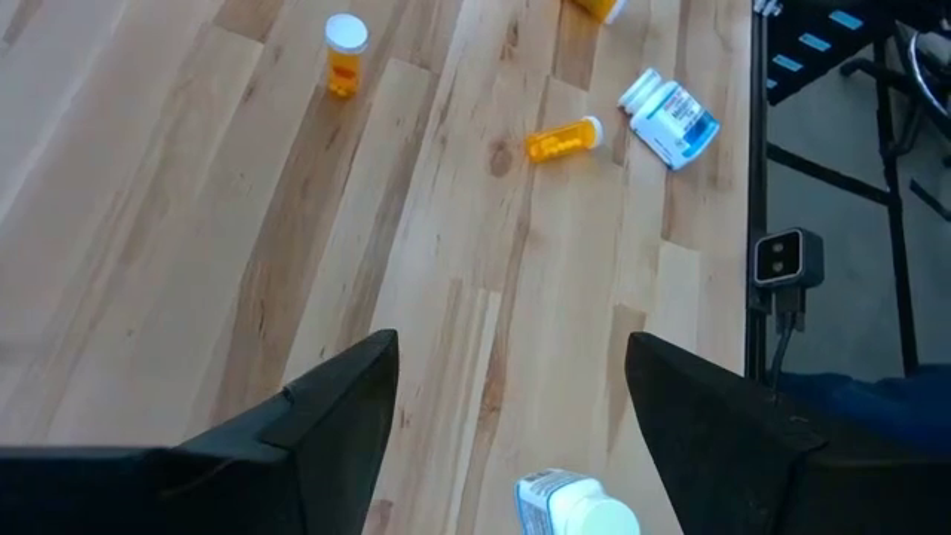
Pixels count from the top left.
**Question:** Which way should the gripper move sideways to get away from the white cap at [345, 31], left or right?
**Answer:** right

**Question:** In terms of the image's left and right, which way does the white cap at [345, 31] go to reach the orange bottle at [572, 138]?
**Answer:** right

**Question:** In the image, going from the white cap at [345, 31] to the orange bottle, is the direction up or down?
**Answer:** down

